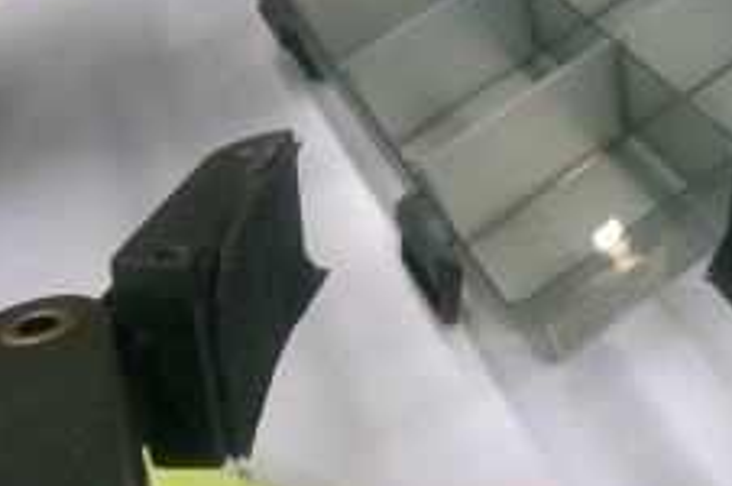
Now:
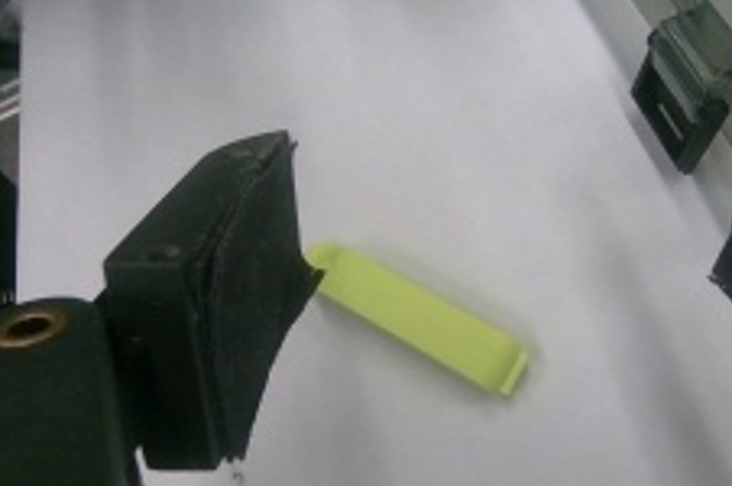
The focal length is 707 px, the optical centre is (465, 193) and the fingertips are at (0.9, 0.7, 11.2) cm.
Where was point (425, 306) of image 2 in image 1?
out of view
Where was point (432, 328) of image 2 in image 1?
out of view
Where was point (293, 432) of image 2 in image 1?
out of view
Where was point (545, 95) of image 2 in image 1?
[336, 269]
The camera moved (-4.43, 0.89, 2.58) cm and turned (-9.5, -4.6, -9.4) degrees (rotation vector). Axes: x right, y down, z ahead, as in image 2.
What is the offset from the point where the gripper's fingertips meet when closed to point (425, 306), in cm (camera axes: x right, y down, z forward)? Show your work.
Same point in image 1: out of view, so can't triangulate
Depth ≈ 16.5 cm
Right of the camera = (x - centre x) · depth / focal length = (425 - 465) · 16.5 / 707 = -0.9 cm
Down from the camera = (y - centre y) · depth / focal length = (306 - 193) · 16.5 / 707 = 2.6 cm
From the fingertips = (right, down, depth) - fingertips = (-0.9, 2.6, 16.5) - (0.9, 0.7, 11.2) = (-1.8, 1.9, 5.3) cm
Is that point where the fingertips would close? no
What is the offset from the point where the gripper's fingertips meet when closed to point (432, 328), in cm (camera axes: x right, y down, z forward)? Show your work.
Same point in image 1: out of view, so can't triangulate
Depth ≈ 16.2 cm
Right of the camera = (x - centre x) · depth / focal length = (432 - 465) · 16.2 / 707 = -0.8 cm
Down from the camera = (y - centre y) · depth / focal length = (328 - 193) · 16.2 / 707 = 3.1 cm
From the fingertips = (right, down, depth) - fingertips = (-0.8, 3.1, 16.2) - (0.9, 0.7, 11.2) = (-1.7, 2.4, 5.0) cm
Is that point where the fingertips would close? no
